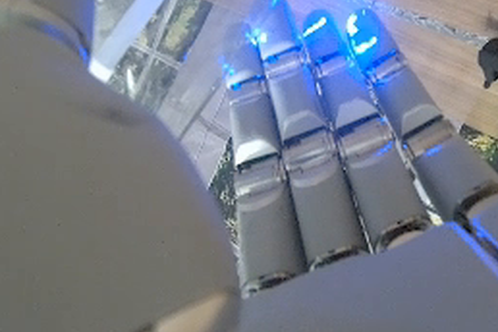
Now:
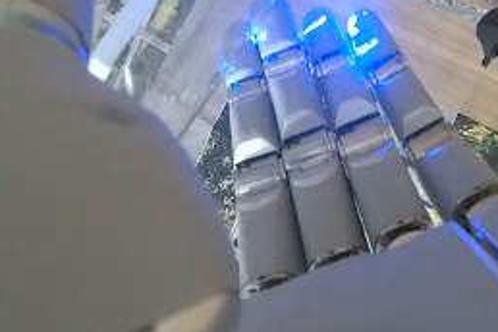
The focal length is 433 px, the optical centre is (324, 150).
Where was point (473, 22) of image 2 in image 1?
[475, 48]
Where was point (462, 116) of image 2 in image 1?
[467, 127]
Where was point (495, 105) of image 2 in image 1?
[496, 116]
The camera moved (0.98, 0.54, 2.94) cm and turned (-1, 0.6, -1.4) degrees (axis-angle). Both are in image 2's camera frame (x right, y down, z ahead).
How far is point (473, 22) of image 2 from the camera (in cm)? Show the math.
In image 1: (475, 48)
Lens distortion: small, but non-square pixels can throw off triangulation
Depth ≈ 27.3 cm
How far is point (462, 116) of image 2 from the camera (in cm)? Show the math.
In image 1: (467, 127)
Lens distortion: small
With the camera's turn undone = (467, 127) rotated by (1, -0.6, 1.4) degrees = (463, 123)
Shift in y = 123 - 116 = 7 px, too small to triangulate
Depth ≈ 51.6 cm
